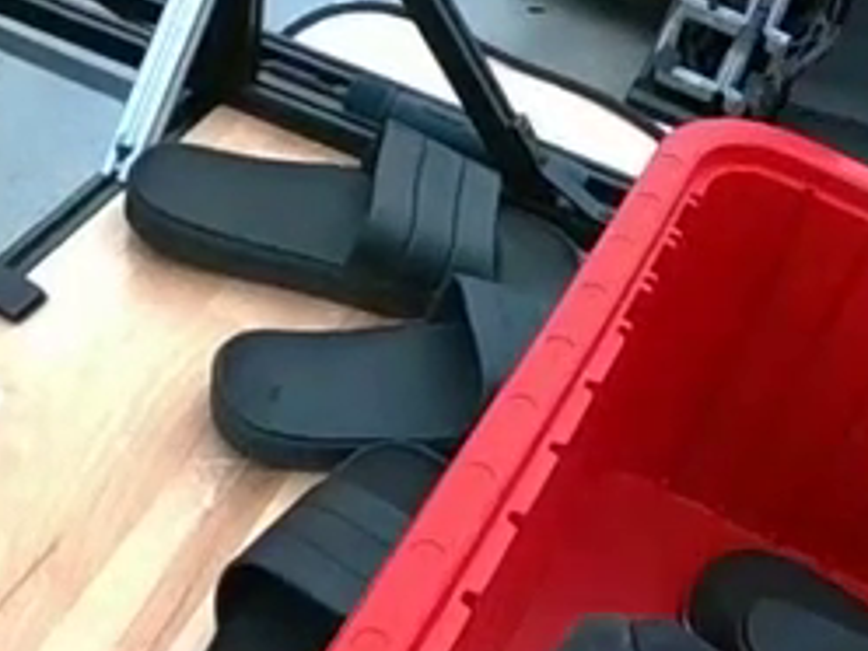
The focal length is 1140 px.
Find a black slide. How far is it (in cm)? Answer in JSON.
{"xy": [292, 582], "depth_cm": 44.6}
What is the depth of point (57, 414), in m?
0.552
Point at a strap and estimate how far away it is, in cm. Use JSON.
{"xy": [432, 201], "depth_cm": 62.8}
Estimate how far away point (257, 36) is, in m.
0.713
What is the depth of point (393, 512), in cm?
49.7
